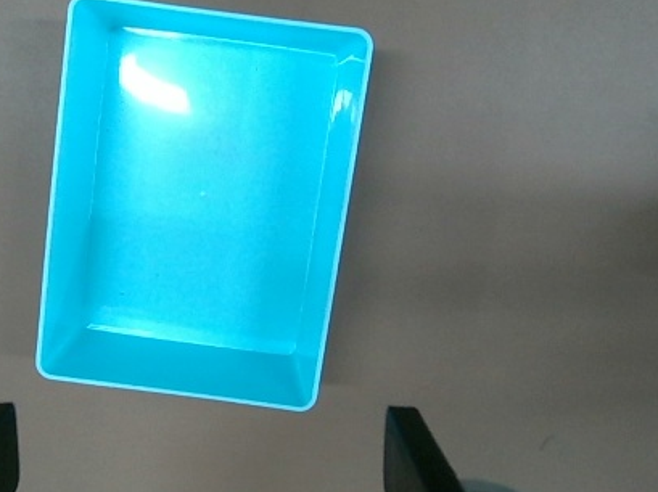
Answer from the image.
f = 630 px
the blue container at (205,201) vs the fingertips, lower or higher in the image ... Higher.
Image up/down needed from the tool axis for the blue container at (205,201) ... Up.
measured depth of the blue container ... 605 millimetres.
